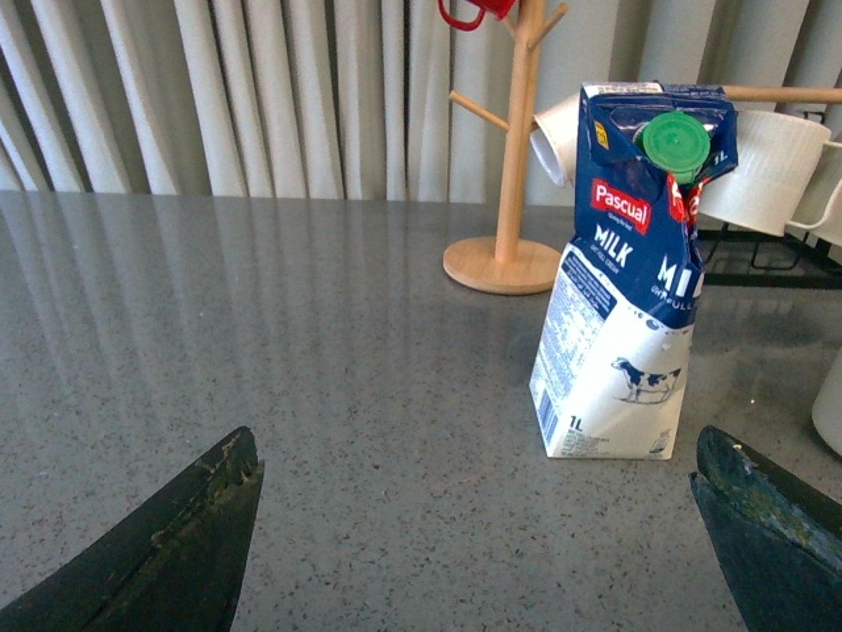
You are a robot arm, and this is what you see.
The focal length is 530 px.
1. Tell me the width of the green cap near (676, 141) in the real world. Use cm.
2.9 cm
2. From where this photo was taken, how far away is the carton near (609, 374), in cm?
26.3 cm
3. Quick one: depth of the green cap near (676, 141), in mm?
230 mm
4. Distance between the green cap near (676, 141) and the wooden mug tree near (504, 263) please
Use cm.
29.7 cm
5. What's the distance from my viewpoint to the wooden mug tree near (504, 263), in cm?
52.5 cm
